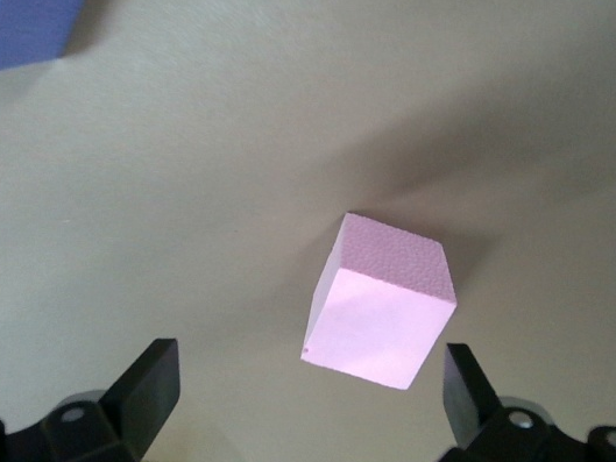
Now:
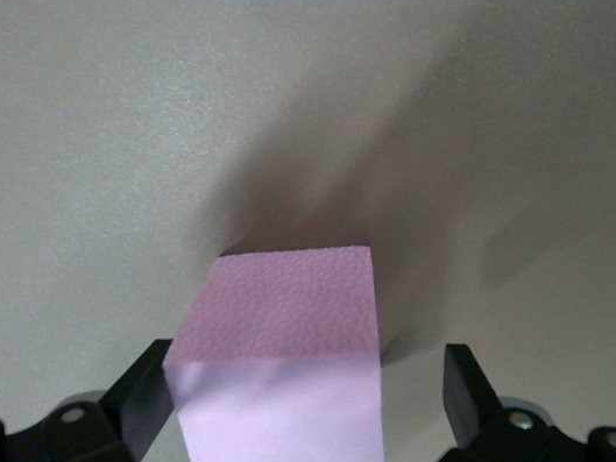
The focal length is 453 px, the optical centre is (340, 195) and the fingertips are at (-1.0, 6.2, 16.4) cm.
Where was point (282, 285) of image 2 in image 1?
[394, 247]
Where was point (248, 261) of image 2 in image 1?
[369, 223]
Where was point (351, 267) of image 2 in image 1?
[433, 252]
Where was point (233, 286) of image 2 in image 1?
[366, 237]
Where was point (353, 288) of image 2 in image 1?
[436, 265]
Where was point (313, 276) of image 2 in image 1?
[412, 249]
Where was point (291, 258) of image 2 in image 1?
[396, 232]
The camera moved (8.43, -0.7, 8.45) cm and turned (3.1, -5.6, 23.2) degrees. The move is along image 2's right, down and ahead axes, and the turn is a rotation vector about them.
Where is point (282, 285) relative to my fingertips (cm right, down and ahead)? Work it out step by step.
Same point in image 1: (394, 247)
Lens distortion: small
Corrected for the turn = (394, 247) rotated by (-3.1, 5.6, -23.2) degrees = (461, 237)
Shift in x = 461 - 282 = 179 px
Pixels from centre = 461 - 340 = 121 px
Depth = (focal length * move right - pixels from centre * move ahead) / shift = (453 * 8.43 - 121 * 8.45) / 179 = (3818.79 - 1022.45) / 179 = 2796.34 / 179 = 15.6 cm
Right of the camera = (x - centre x) * depth / focal length = (282 - 340) * 15.6 / 453 = -2.0 cm
Down from the camera = (y - centre y) * depth / focal length = (285 - 195) * 15.6 / 453 = 3.1 cm
Offset = (right, down, depth) - fingertips = (-2.0, 3.1, 15.6) - (-1.0, 6.2, 16.4) = (-1.0, -3.1, -0.8) cm
Between the fingers? no
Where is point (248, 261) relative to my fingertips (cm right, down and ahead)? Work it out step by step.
Same point in image 1: (369, 223)
Lens distortion: small
Corrected for the turn = (369, 223) rotated by (-3.1, 5.6, -23.2) degrees = (427, 225)
Shift in x = 427 - 248 = 179 px
Pixels from centre = 427 - 340 = 87 px
Depth = (focal length * move right - pixels from centre * move ahead) / shift = (453 * 8.43 - 87 * 8.45) / 179 = (3818.79 - 735.15) / 179 = 3083.64 / 179 = 17.2 cm
Right of the camera = (x - centre x) * depth / focal length = (248 - 340) * 17.2 / 453 = -3.5 cm
Down from the camera = (y - centre y) * depth / focal length = (261 - 195) * 17.2 / 453 = 2.5 cm
Offset = (right, down, depth) - fingertips = (-3.5, 2.5, 17.2) - (-1.0, 6.2, 16.4) = (-2.5, -3.7, 0.8) cm
Between the fingers? no
